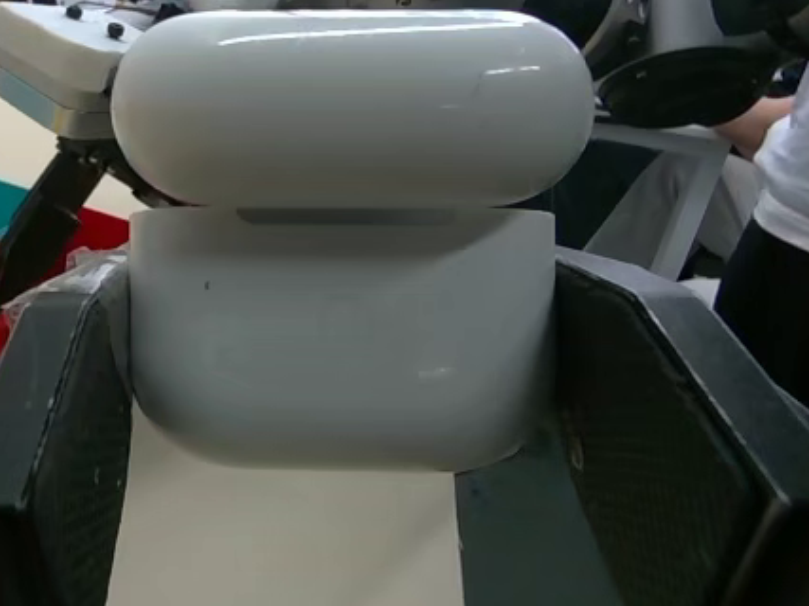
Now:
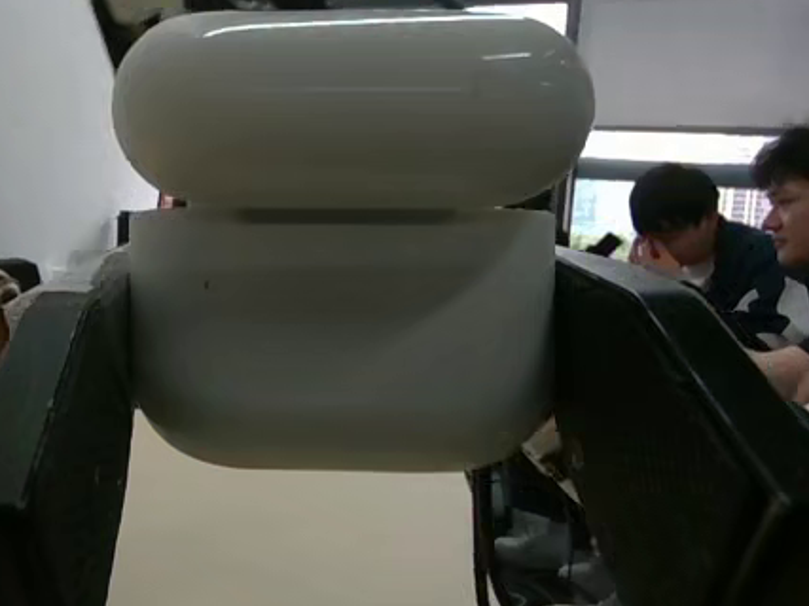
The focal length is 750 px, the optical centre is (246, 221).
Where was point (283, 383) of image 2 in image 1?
moved
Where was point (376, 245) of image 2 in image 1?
moved
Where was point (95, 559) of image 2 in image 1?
on the gripper
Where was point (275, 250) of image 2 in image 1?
moved
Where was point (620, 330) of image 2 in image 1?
on the gripper
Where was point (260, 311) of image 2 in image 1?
moved
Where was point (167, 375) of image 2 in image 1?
on the gripper
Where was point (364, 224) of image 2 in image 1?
moved
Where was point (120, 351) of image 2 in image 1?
on the gripper
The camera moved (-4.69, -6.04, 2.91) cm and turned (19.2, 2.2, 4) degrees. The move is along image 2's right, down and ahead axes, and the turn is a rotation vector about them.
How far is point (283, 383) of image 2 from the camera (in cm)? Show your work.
Same point in image 1: it moved, so can't triangulate
Depth by eye: about 8.7 cm
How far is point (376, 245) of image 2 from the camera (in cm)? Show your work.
Same point in image 1: it moved, so can't triangulate
Depth by eye: about 8.6 cm
